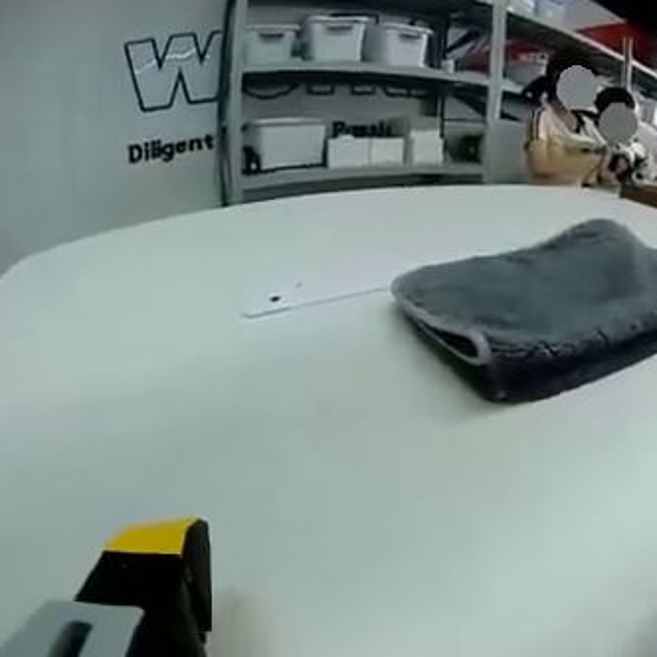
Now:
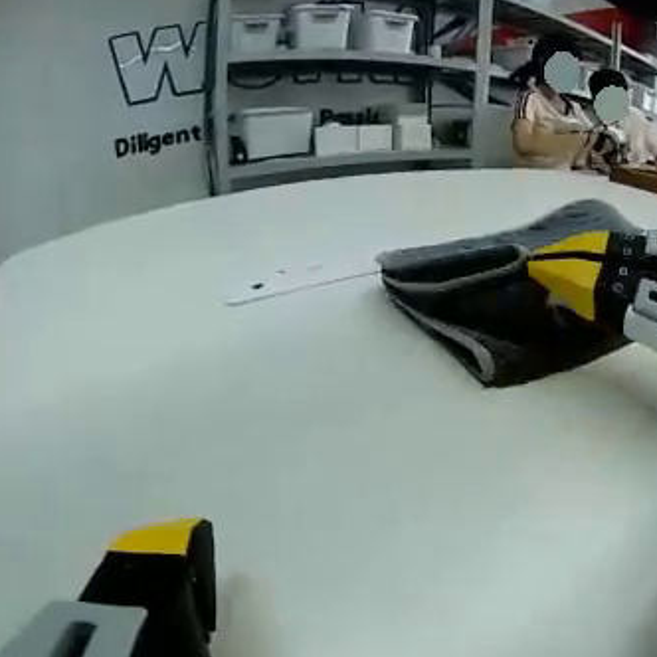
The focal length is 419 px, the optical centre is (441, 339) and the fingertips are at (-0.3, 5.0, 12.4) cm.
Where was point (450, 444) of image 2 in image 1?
[460, 457]
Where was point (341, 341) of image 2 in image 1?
[350, 354]
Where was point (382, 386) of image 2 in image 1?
[395, 401]
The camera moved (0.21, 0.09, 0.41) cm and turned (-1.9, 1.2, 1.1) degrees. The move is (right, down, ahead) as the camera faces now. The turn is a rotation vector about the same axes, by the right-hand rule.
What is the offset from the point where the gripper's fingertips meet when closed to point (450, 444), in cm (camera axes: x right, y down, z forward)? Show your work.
Same point in image 1: (460, 457)
Lens distortion: small
Corrected for the turn = (460, 457) rotated by (1.9, -1.2, -1.1) degrees = (453, 442)
Parallax in x = 453 - 450 = 3 px, too small to triangulate
Depth ≈ 19.1 cm
Right of the camera = (x - centre x) × depth / focal length = (450 - 441) × 19.1 / 419 = 0.4 cm
Down from the camera = (y - centre y) × depth / focal length = (444 - 339) × 19.1 / 419 = 4.8 cm
Offset = (right, down, depth) - fingertips = (0.4, 4.8, 19.1) - (-0.3, 5.0, 12.4) = (0.7, -0.2, 6.7) cm
If I closed now, would that point be between the fingertips? no
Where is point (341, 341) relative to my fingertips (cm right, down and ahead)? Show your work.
Same point in image 1: (350, 354)
Lens distortion: small
Corrected for the turn = (350, 354) rotated by (1.9, -1.2, -1.1) degrees = (341, 342)
Parallax in y = 342 - 341 = 1 px, too small to triangulate
Depth ≈ 26.8 cm
Right of the camera = (x - centre x) × depth / focal length = (341 - 441) × 26.8 / 419 = -6.4 cm
Down from the camera = (y - centre y) × depth / focal length = (341 - 339) × 26.8 / 419 = 0.1 cm
Offset = (right, down, depth) - fingertips = (-6.4, 0.1, 26.8) - (-0.3, 5.0, 12.4) = (-6.1, -4.9, 14.4) cm
If I closed now, would that point be between the fingertips? no
